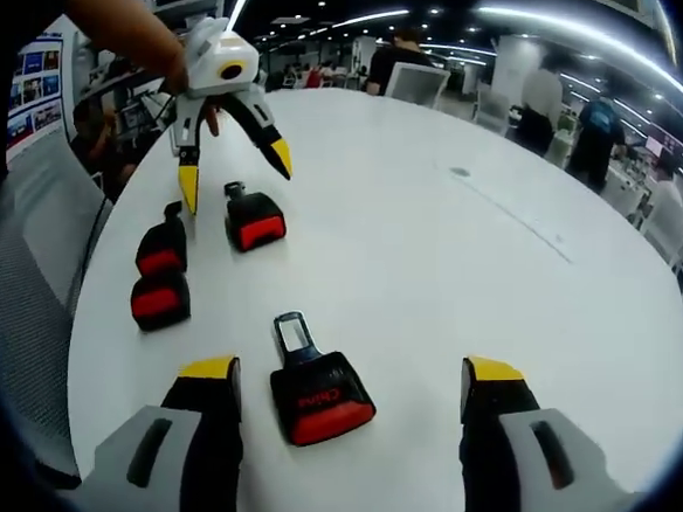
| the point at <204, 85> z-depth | 16cm |
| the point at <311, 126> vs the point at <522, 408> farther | the point at <311, 126> |
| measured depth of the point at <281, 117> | 69cm |
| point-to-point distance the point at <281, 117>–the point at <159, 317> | 74cm |
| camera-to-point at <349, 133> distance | 54cm |
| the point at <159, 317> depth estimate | 15cm |
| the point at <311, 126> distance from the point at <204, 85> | 46cm |
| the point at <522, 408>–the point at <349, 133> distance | 60cm |
